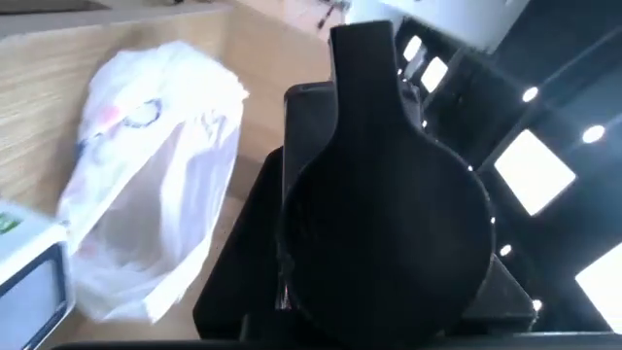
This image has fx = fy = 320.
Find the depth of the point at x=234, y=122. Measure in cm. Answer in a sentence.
The distance from the camera to the point at x=234, y=122 is 49.3 centimetres.
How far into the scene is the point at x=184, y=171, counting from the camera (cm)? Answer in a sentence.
The estimated depth of the point at x=184, y=171 from the camera is 48.3 centimetres.
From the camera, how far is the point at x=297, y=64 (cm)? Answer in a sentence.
Measured from the camera, the point at x=297, y=64 is 72.0 centimetres away.
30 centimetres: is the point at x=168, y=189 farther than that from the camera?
yes
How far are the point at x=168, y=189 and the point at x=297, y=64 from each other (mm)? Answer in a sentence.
Measured in 3D, the distance from the point at x=168, y=189 to the point at x=297, y=64 is 411 millimetres.
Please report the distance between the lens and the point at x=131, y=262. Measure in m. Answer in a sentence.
The camera sees the point at x=131, y=262 at a depth of 0.432 metres.
